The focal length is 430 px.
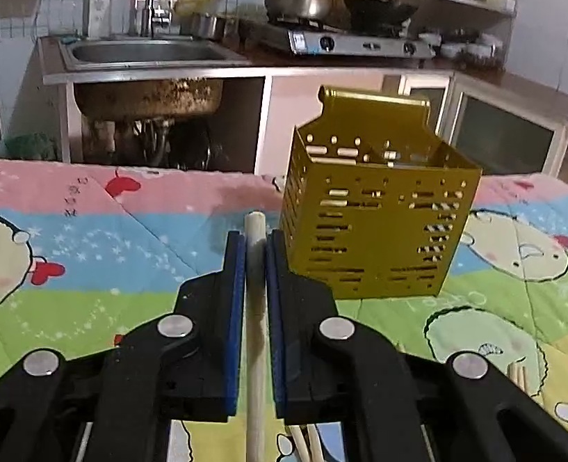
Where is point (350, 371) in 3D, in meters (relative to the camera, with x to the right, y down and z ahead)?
(0.012, 0.025, 0.073)

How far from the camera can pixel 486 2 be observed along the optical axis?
170.7 cm

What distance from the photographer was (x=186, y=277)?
0.36 metres

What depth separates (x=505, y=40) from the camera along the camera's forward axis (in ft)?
6.18

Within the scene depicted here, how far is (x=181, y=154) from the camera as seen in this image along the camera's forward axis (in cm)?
158.2

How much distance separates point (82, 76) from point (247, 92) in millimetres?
522

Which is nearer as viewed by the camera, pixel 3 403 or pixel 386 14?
pixel 3 403

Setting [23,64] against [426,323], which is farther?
[23,64]

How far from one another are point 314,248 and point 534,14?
211.6 centimetres

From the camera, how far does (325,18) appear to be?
53.36 inches

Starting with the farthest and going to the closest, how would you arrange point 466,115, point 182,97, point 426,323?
1. point 466,115
2. point 182,97
3. point 426,323

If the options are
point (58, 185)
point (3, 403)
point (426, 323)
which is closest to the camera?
point (3, 403)

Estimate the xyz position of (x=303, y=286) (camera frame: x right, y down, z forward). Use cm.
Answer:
(0.4, 1.3, 9.7)

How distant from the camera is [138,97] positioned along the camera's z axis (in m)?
1.06

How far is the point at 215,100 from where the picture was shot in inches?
47.90

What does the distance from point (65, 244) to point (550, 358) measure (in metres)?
0.45

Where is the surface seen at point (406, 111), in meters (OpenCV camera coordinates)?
(0.114, -0.106, 0.375)

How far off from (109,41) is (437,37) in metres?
1.66

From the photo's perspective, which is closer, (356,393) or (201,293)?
(356,393)

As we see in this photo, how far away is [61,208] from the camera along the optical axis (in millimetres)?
407

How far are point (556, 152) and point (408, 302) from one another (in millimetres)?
1326

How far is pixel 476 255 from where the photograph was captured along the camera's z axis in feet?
1.47

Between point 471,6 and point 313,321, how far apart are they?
8.040ft
